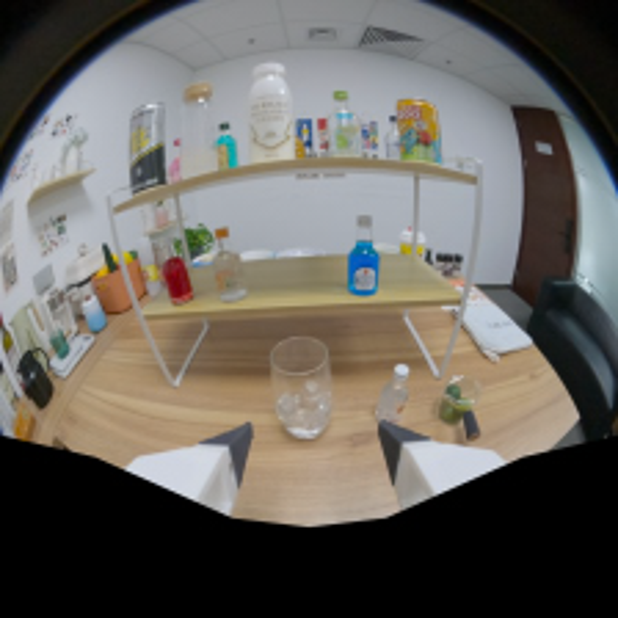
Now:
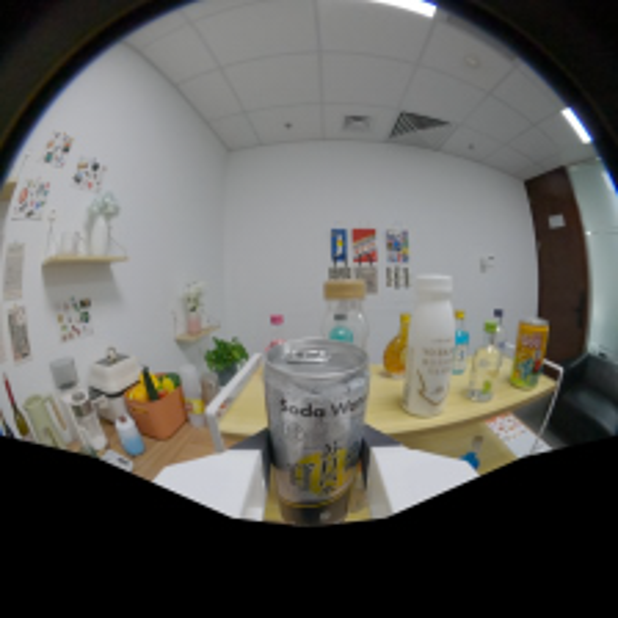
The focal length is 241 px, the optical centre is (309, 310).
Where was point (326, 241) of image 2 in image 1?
[292, 130]
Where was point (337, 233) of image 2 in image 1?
[303, 122]
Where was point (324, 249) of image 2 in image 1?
[289, 137]
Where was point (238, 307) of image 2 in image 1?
[207, 201]
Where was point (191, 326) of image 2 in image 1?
[159, 220]
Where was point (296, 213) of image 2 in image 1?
hidden
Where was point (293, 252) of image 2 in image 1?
hidden
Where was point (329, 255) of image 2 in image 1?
[295, 142]
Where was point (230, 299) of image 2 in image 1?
[199, 194]
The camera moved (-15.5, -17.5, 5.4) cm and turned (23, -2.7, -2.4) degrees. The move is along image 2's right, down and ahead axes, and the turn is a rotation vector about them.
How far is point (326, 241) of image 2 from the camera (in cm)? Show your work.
Match in image 1: (292, 130)
Lens distortion: too large to triangulate
Depth by eye ~ 197.4 cm
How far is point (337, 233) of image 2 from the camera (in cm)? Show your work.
Match in image 1: (303, 122)
Lens distortion: too large to triangulate
Depth by eye ~ 195.8 cm
